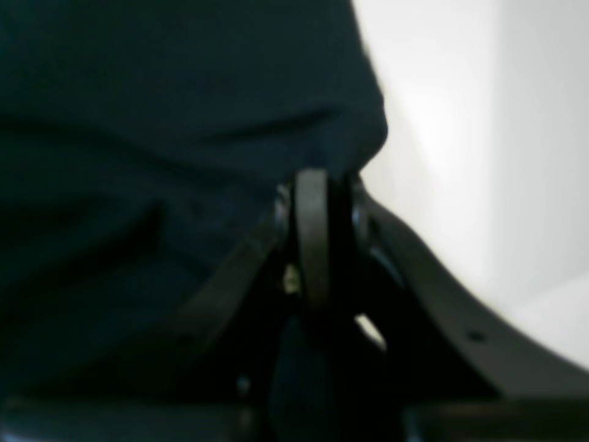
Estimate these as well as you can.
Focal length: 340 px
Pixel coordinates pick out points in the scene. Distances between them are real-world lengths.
The direct distance between the point at (373, 42) and the point at (449, 29) works out to 4 cm.
Between the point at (547, 145) and the point at (498, 132), the distance is 3 cm.
The point at (449, 29) lies at roughly 17 cm from the camera.
The point at (562, 140) has a depth from the camera of 15 cm.
Seen from the camera, the point at (467, 73) lies at a depth of 16 cm.
The image puts the point at (373, 42) at a depth of 17 cm.
